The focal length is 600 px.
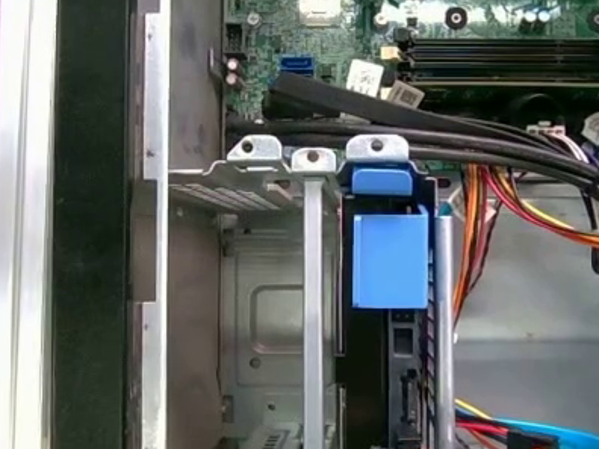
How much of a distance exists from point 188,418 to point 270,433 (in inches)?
2.52

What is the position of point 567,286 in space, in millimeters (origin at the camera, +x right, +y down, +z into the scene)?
(144, 33, 306)

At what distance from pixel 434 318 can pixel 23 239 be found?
256mm

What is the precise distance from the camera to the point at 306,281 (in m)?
0.170

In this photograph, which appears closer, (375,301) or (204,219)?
(375,301)

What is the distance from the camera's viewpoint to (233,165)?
178 millimetres

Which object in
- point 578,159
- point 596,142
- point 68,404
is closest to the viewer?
point 68,404

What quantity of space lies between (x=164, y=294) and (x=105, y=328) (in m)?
0.017

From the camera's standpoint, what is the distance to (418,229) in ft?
0.534

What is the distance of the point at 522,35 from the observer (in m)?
0.300

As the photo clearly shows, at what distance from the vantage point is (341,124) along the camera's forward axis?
24.1 centimetres

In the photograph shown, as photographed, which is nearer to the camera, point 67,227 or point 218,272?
point 67,227

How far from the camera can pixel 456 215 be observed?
25.2cm

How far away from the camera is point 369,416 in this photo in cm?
16.6

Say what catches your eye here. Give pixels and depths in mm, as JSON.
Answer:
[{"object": "disk", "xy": [386, 256], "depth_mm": 163}, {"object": "drive cage", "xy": [268, 368], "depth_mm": 319}]

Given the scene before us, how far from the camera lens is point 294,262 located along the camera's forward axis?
321 millimetres

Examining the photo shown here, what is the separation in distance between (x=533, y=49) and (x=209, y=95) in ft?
0.534

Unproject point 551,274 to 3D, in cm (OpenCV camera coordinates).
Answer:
(13.5, 2.7, 30.7)
